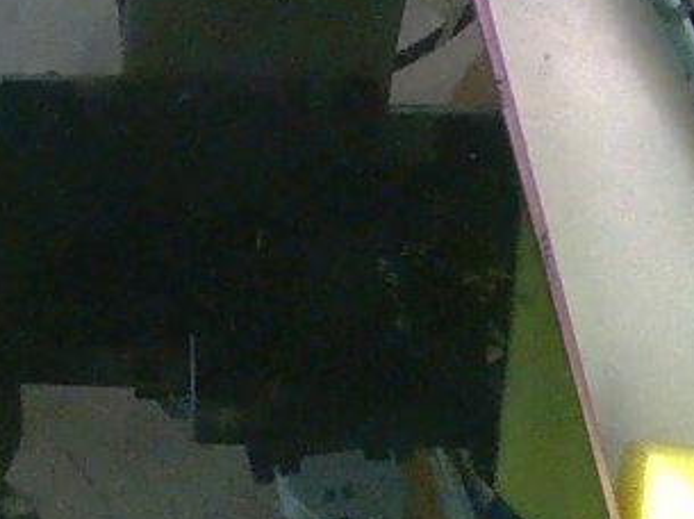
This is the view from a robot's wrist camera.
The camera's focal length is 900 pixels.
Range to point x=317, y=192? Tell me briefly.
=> From where the picture was taken, point x=317, y=192 is about 8.6 cm away.
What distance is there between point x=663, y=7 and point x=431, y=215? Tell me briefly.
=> The real-world distance between point x=663, y=7 and point x=431, y=215 is approximately 2.8 cm.
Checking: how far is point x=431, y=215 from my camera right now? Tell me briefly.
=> Point x=431, y=215 lies at roughly 8.8 cm from the camera.
